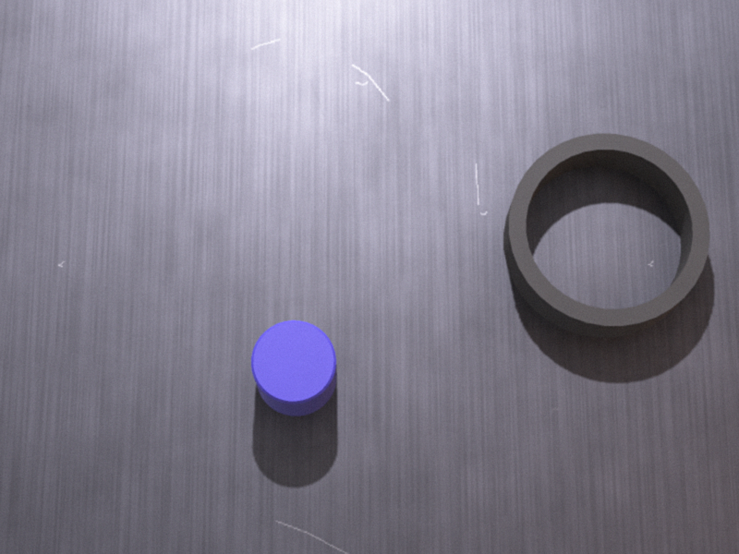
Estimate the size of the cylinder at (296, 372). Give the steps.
Actual span ≈ 4.3 cm
Endpoints: (280, 323), (310, 413)
Apparent span = sqrt((310 - 280)^2 + (413 - 323)^2) = 95 px
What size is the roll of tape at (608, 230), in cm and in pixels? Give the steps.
Actual span ≈ 9.4 cm
Endpoints: (572, 332), (641, 141)
Apparent span = sqrt((641 - 572)^2 + (332 - 141)^2) = 203 px
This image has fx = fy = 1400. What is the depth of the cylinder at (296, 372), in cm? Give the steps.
Depth = focal length * actual span / apparent span = 1400 * 4.3 / 95 = 63.4 cm
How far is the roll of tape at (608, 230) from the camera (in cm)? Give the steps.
Depth = focal length * actual span / apparent span = 1400 * 9.4 / 203 = 64.8 cm
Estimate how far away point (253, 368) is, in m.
0.61
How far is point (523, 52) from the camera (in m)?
0.69
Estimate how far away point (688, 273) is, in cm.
63.3
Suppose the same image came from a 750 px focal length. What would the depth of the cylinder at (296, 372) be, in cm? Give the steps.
Depth = focal length * actual span / apparent span = 750 * 4.3 / 95 = 33.9 cm
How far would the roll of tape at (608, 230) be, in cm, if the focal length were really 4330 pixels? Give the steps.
Depth = focal length * actual span / apparent span = 4330 * 9.4 / 203 = 200.5 cm
